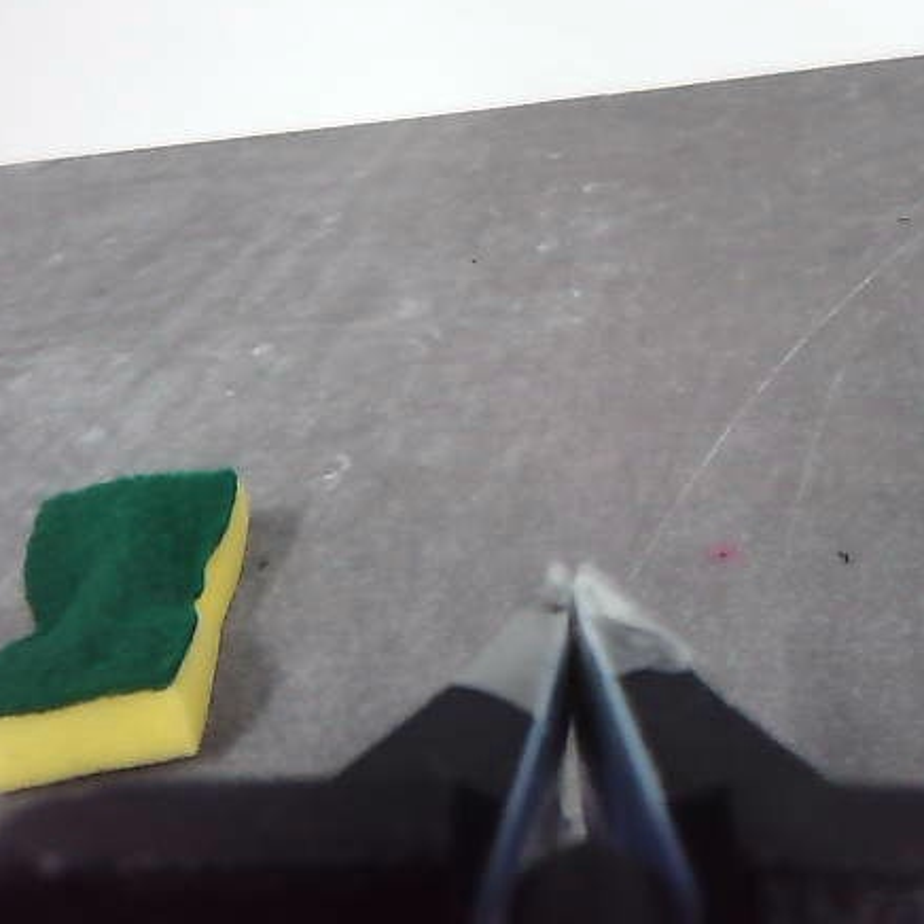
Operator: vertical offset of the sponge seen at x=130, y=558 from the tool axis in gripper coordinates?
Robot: down by 75 mm
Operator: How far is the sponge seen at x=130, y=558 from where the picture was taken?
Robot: around 292 mm
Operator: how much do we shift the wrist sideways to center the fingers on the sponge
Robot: left by 135 mm
